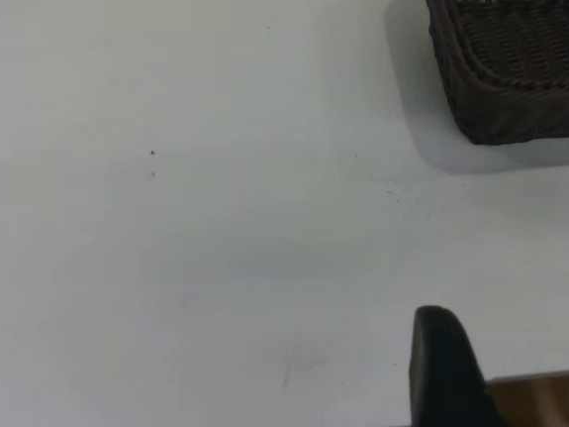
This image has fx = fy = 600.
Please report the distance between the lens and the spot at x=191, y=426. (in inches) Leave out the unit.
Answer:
15.9
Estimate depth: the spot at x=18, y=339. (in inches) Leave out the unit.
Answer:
17.0
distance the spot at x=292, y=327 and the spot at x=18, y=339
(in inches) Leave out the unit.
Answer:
7.5
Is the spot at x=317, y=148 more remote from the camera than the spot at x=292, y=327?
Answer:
Yep
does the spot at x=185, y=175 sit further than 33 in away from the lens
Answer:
Nope
